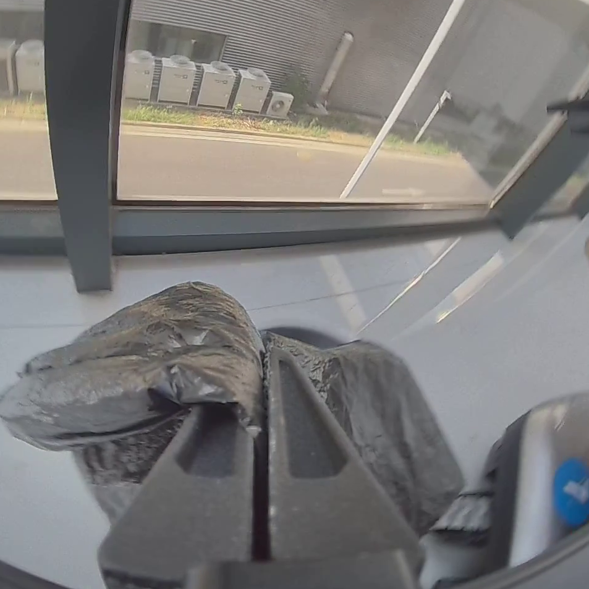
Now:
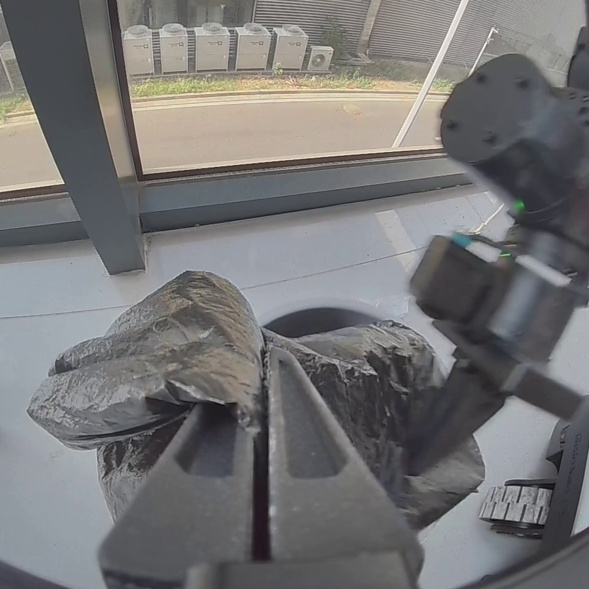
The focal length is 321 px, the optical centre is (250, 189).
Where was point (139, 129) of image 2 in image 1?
[120, 152]
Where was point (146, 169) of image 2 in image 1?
[120, 194]
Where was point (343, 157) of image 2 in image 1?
[301, 203]
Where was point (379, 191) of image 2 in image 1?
[331, 236]
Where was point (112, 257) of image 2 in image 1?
[84, 274]
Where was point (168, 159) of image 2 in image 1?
[137, 186]
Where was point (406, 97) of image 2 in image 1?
[357, 149]
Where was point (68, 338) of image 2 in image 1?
[35, 348]
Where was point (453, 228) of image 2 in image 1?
[393, 274]
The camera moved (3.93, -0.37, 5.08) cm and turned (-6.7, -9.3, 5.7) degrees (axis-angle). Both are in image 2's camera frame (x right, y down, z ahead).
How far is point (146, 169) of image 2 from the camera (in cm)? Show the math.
Same point in image 1: (120, 194)
Lens distortion: small
Without the rotation = (120, 194) rotated by (6.7, 9.3, -5.7) degrees = (176, 167)
Parallax in x = 176 - 146 = 30 px
Pixels from centre = 176 - 250 = -74 px
Depth = (focal length · move right - pixels from centre · move ahead) / parallax = (321 · 3.93 - (-74) · 5.08) / 30 = (1261.53 - (-375.92)) / 30 = 1637.45 / 30 = 54.6 cm
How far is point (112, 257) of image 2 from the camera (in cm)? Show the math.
Same point in image 1: (84, 274)
Lens distortion: too large to triangulate
Estimated depth ≈ 44.6 cm
